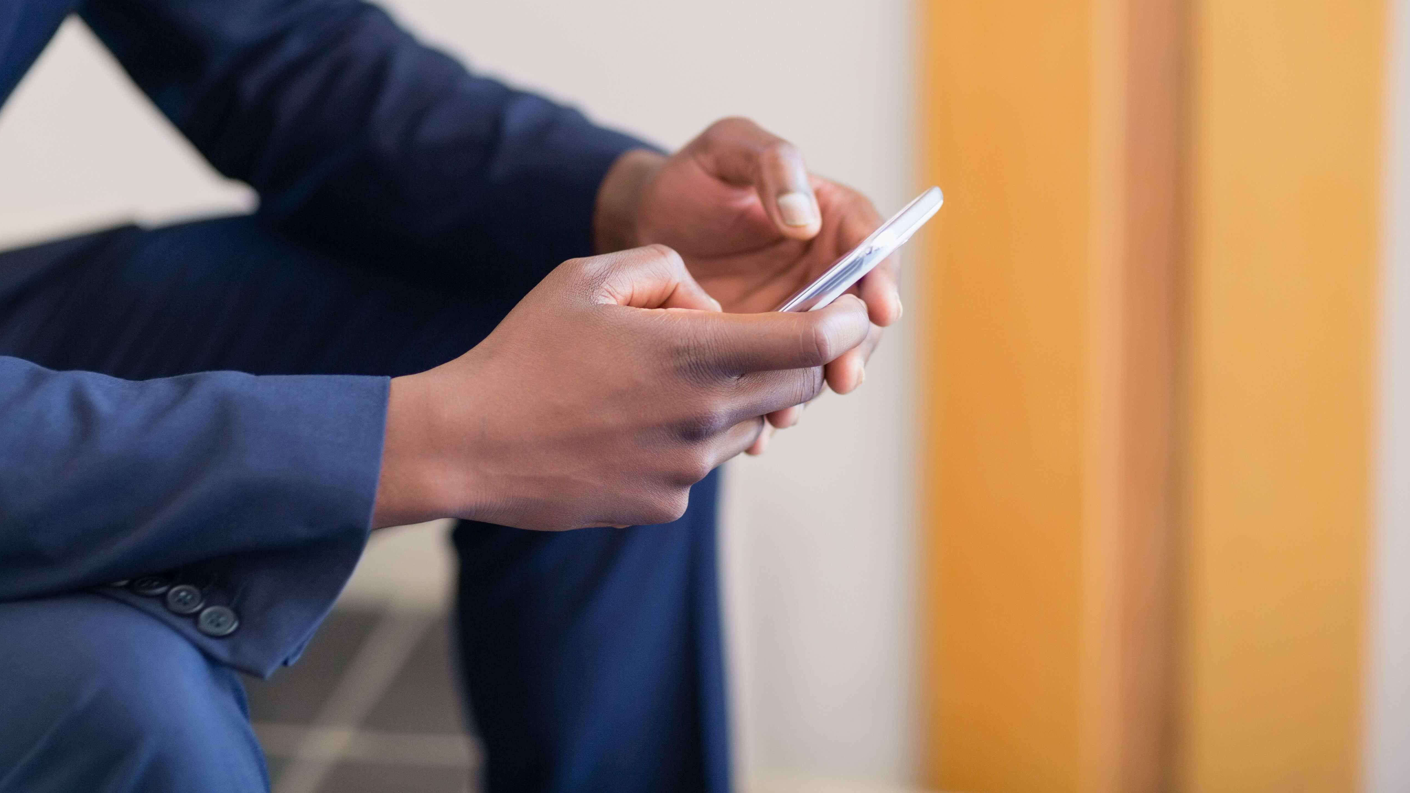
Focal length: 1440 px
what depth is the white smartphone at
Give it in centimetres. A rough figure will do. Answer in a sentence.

It's about 52 cm away.

